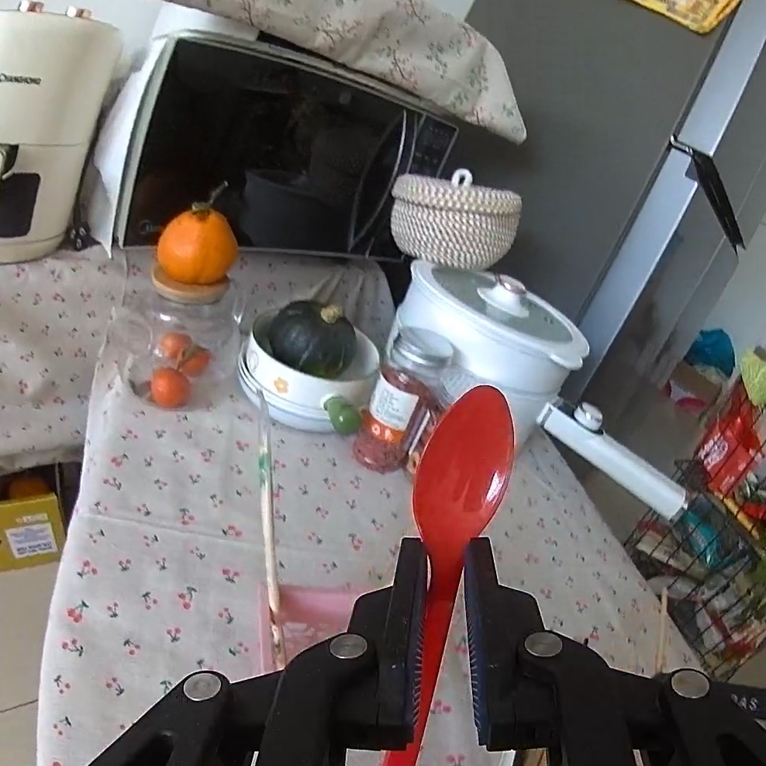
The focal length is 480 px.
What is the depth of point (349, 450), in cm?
51.8
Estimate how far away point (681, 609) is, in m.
0.632
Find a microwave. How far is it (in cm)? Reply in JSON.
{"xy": [276, 149], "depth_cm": 47.7}
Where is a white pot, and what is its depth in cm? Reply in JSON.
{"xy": [493, 343], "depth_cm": 48.2}
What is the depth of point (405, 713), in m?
0.066
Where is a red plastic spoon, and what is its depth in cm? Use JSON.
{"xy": [462, 467], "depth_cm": 12.3}
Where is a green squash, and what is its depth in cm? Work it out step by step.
Pixel: (307, 366)
Endpoints: (268, 329), (357, 347)
Size in pixels = √((357 − 268)² + (347 − 329)²) = 91 px
Real size ≈ 10.0 cm
Depth = focal length × real size / size in pixels = 480 × 10.0 / 91 = 52.7 cm
